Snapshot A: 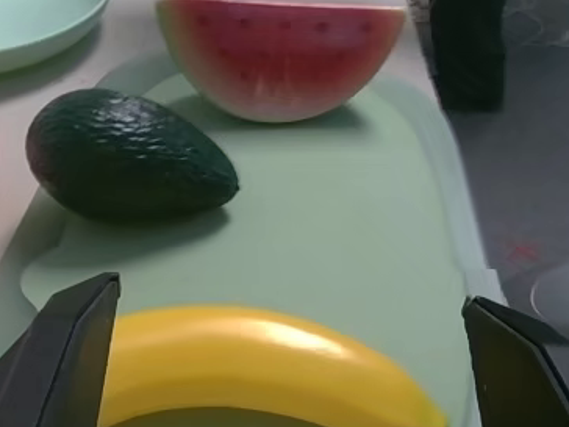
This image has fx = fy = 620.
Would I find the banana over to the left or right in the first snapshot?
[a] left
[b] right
[a] left

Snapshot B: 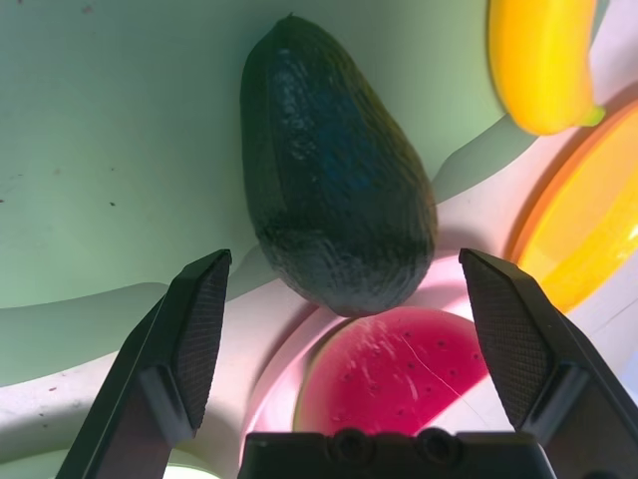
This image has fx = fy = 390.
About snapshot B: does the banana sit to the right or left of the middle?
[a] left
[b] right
[b] right

